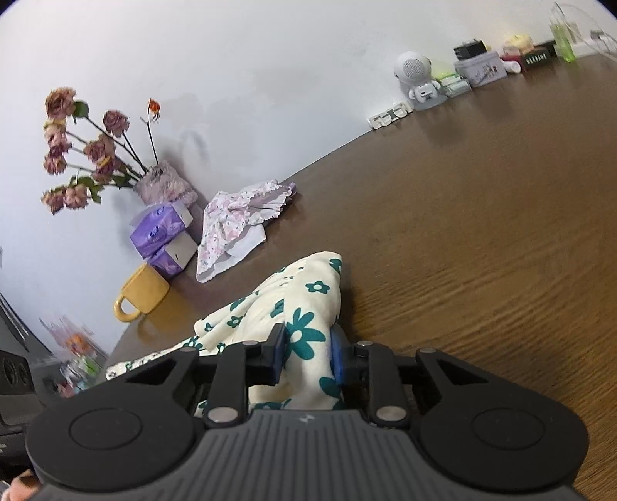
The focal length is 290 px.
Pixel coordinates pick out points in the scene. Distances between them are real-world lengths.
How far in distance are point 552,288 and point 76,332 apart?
211.7 cm

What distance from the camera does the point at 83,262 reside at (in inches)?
40.06

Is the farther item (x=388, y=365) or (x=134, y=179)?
(x=134, y=179)

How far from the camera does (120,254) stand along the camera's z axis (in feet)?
3.15

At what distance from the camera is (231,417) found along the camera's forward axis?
0.179 ft

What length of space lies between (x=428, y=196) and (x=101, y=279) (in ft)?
4.38

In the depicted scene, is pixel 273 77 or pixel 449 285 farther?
pixel 273 77

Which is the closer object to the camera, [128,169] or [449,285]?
[449,285]

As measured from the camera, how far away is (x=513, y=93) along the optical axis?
0.34m

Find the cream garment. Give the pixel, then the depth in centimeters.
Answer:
[309, 285], 16.9 centimeters

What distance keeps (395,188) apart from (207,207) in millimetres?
400

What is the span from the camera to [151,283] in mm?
556

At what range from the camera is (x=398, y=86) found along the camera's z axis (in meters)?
0.56

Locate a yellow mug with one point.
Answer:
(143, 293)

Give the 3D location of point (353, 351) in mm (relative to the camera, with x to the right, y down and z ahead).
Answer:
(17, 33, 101)

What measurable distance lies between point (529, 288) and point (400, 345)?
8.7cm

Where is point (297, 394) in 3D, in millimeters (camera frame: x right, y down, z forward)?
(-5, 57, 114)

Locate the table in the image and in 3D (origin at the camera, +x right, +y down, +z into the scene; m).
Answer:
[482,231], at (0.130, -0.022, 0.186)

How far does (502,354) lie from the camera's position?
4.56 inches

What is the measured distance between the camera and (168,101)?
625mm
